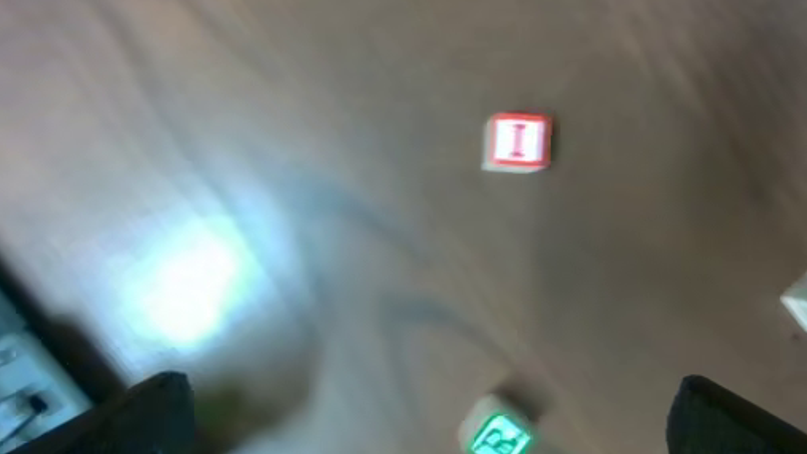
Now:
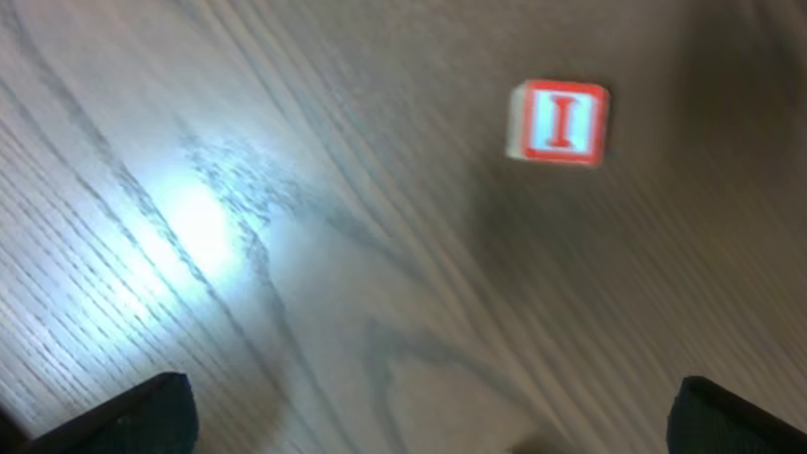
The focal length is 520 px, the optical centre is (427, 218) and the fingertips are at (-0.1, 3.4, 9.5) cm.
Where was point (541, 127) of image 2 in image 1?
[504, 144]
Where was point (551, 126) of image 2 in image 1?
[511, 144]
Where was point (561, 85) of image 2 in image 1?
[517, 116]
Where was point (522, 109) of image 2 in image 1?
[491, 133]
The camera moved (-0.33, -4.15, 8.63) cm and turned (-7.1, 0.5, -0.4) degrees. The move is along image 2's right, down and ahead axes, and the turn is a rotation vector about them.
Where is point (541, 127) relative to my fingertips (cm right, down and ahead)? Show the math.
In image 1: (504, 144)
Lens distortion: small
Without the rotation = (504, 144) rotated by (7.1, -0.5, 0.4) degrees = (502, 77)
Parallax in y = 77 - 127 = -50 px
Pixels from centre = 77 - 218 = -141 px
Depth = (focal length * move down - pixels from centre * move ahead) / parallax = (520 * (-4.15) - (-141) * 8.63) / (-50) = (-2158 - (-1216.83)) / (-50) = -941.17 / (-50) = 18.8 cm
Right of the camera = (x - centre x) * depth / focal length = (541 - 427) * 18.8 / 520 = 4.1 cm
Down from the camera = (y - centre y) * depth / focal length = (127 - 218) * 18.8 / 520 = -3.3 cm
From the fingertips = (right, down, depth) - fingertips = (4.1, -3.3, 18.8) - (-0.1, 3.4, 9.5) = (4.2, -6.7, 9.3) cm
Between the fingers? no
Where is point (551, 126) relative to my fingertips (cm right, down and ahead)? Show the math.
In image 1: (511, 144)
Lens distortion: small
Without the rotation = (511, 144) rotated by (7.1, -0.5, 0.4) degrees = (509, 77)
Parallax in y = 77 - 126 = -49 px
Pixels from centre = 77 - 218 = -141 px
Depth = (focal length * move down - pixels from centre * move ahead) / parallax = (520 * (-4.15) - (-141) * 8.63) / (-49) = (-2158 - (-1216.83)) / (-49) = -941.17 / (-49) = 19.2 cm
Right of the camera = (x - centre x) * depth / focal length = (551 - 427) * 19.2 / 520 = 4.6 cm
Down from the camera = (y - centre y) * depth / focal length = (126 - 218) * 19.2 / 520 = -3.4 cm
From the fingertips = (right, down, depth) - fingertips = (4.6, -3.4, 19.2) - (-0.1, 3.4, 9.5) = (4.7, -6.8, 9.7) cm
Between the fingers? no
